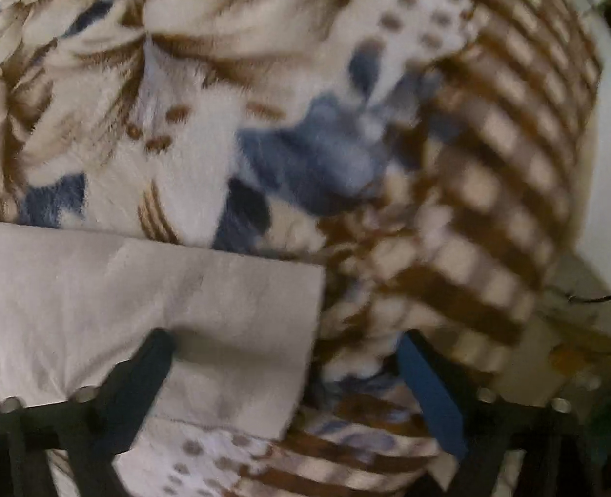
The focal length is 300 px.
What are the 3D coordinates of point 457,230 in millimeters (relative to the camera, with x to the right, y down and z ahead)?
(64, -8, 116)

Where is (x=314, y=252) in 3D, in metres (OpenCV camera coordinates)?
(0.003, 0.001, 0.114)

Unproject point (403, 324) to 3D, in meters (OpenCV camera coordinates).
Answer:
(0.042, 0.032, 0.119)

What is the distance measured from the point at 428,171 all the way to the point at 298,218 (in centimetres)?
5.6

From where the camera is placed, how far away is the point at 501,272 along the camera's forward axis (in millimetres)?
120

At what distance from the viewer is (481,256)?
0.118m

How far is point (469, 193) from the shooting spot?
0.374 feet

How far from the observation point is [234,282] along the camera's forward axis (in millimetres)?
111

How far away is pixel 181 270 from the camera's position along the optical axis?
110mm

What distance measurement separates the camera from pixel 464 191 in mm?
114

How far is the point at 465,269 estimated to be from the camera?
0.388 ft

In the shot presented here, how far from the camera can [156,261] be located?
0.358ft

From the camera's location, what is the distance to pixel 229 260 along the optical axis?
11.1 centimetres
